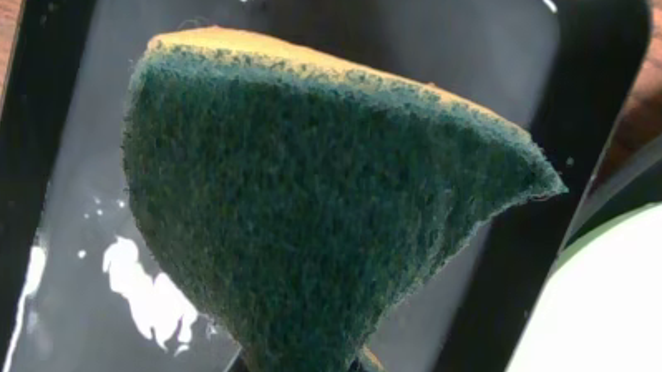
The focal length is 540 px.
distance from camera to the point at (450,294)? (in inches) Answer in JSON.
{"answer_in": 9.1}
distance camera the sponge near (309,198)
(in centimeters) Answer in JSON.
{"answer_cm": 7.1}
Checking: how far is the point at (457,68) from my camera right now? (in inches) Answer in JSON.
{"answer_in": 8.4}
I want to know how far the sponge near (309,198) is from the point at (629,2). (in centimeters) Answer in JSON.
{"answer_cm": 15.7}
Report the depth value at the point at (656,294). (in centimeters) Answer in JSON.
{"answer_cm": 24.1}
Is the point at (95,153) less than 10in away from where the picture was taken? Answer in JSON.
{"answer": true}
